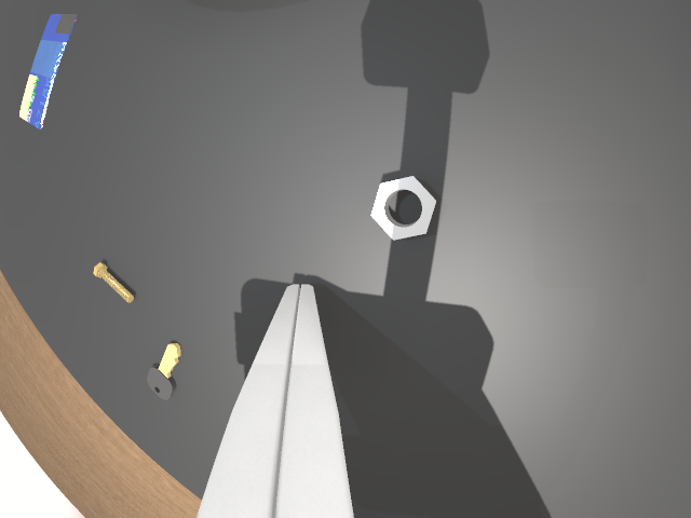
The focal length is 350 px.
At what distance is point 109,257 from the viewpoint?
0.547 ft

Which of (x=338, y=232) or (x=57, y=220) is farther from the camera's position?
(x=57, y=220)

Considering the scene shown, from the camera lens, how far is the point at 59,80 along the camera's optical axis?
16.1cm

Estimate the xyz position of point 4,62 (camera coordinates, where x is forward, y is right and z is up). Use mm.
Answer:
(183, -326, 188)

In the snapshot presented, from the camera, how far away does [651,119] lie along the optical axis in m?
0.091

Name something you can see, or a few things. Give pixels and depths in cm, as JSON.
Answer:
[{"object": "key", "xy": [162, 372], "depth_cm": 16.6}, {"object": "card", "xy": [45, 68], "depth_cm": 16.3}, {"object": "nut", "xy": [384, 208], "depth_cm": 11.5}, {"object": "bolt", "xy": [112, 281], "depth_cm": 16.3}]

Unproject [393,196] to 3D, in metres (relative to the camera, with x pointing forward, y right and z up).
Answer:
(0.123, 0.017, 0.022)

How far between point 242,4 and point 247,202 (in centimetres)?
9.1

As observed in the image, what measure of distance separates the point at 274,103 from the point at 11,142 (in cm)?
26.1

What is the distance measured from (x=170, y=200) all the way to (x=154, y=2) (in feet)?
0.368

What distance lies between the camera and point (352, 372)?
0.140 meters

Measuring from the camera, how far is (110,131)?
153mm

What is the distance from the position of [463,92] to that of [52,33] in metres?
0.285

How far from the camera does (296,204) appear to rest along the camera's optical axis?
13.3cm

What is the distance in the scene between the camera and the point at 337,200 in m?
0.128

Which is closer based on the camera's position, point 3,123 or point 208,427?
point 208,427

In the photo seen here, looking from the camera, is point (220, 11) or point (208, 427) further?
point (208, 427)

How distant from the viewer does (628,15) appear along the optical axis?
0.083 m
